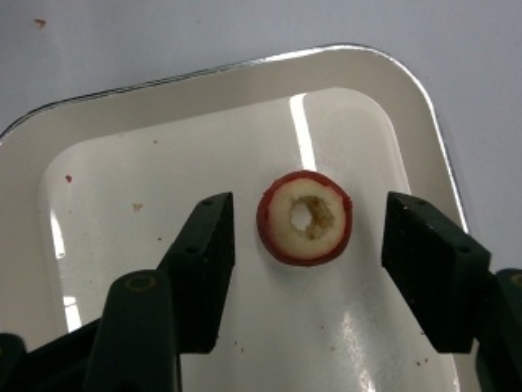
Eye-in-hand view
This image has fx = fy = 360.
Question: Give me the depth of pixel (464, 144). In meters, please. A rough figure will do. Tell me briefly.
Answer: It's about 0.13 meters away.

Question: If I'm looking through this camera, how far away is the tray seen at (135, 137)? In meters, please. A rough figure will do. Tell me briefly.
Answer: Roughly 0.13 meters.

Question: Which is more close to camera, pixel (446, 247) or pixel (129, 243)? Tell me briefly.
Answer: Pixel (446, 247) is closest.

